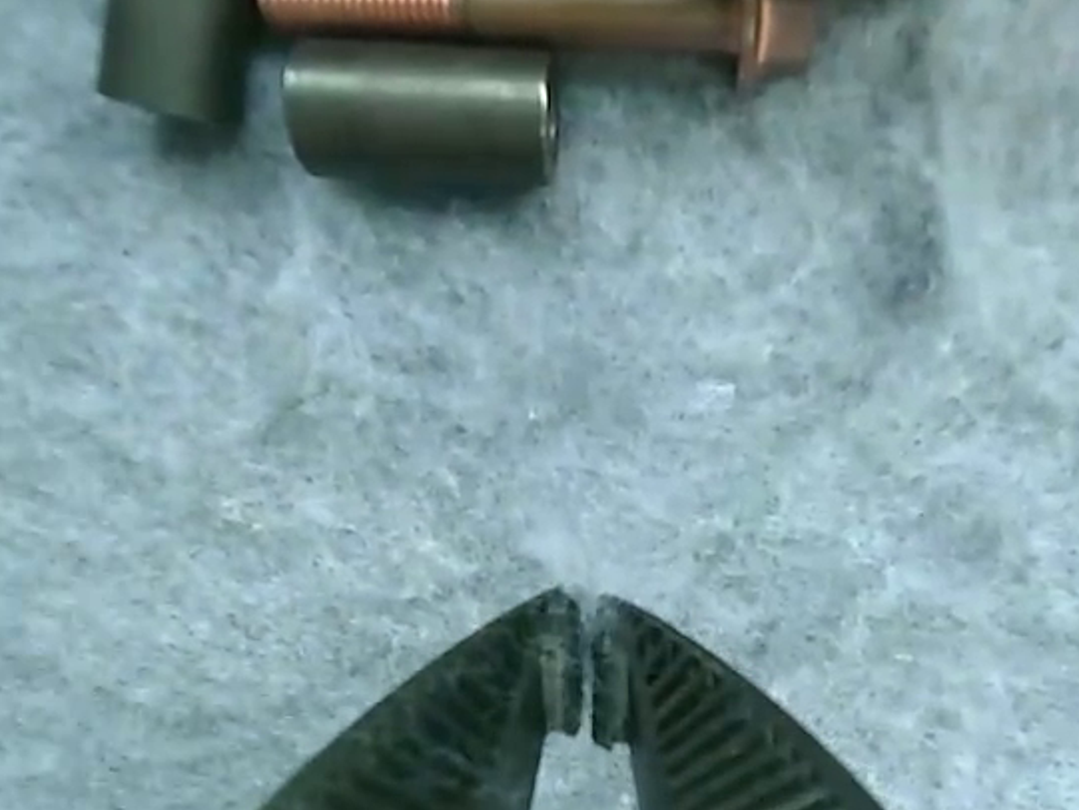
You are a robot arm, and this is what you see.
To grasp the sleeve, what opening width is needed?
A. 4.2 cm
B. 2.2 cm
B.

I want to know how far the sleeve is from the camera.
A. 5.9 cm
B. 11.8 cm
B.

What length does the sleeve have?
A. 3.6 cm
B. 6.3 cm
A.

